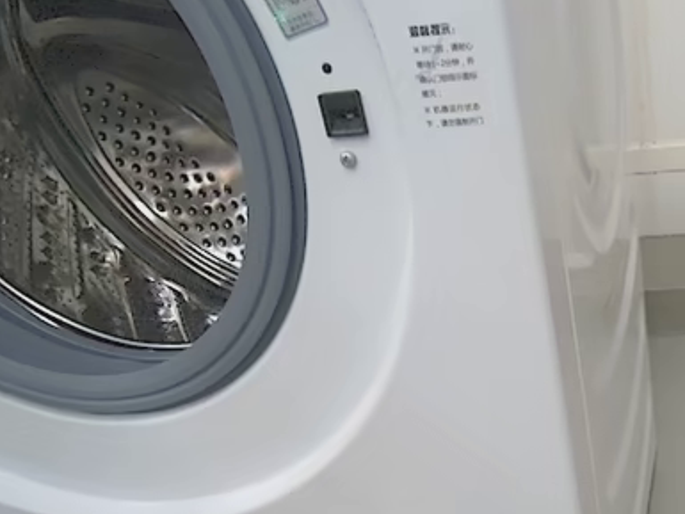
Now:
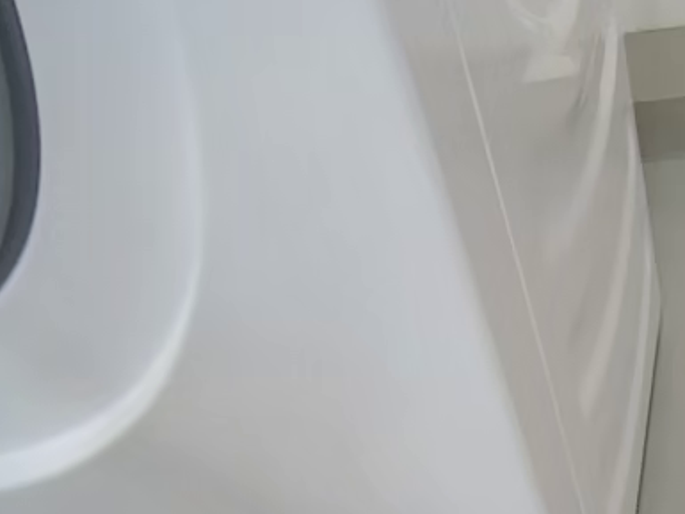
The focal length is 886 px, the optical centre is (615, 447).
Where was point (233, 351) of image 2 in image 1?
[395, 428]
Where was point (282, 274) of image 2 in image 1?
[440, 379]
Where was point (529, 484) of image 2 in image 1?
out of view
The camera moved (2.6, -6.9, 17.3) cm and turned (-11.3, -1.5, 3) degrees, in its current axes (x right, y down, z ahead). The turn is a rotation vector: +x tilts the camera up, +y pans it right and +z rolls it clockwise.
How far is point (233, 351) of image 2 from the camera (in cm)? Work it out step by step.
In image 1: (395, 428)
Lens distortion: small
With the camera's turn undone = (395, 428) rotated by (11.3, 1.5, -3) degrees = (409, 262)
Disparity in x = 409 - 233 = 176 px
Pixels from centre = 409 - 615 = -206 px
Depth = (focal length · move right - pixels from centre · move ahead) / disparity = (886 · 2.6 - (-206) · 17.3) / 176 = (2303.6 - (-3563.8)) / 176 = 5867.4 / 176 = 33.3 cm
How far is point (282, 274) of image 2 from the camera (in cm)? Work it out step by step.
In image 1: (440, 379)
Lens distortion: small
With the camera's turn undone = (440, 379) rotated by (11.3, 1.5, -3) degrees = (450, 208)
Disparity in x = 450 - 282 = 168 px
Pixels from centre = 450 - 615 = -165 px
Depth = (focal length · move right - pixels from centre · move ahead) / disparity = (886 · 2.6 - (-165) · 17.3) / 168 = (2303.6 - (-2854.5)) / 168 = 5158.1 / 168 = 30.7 cm
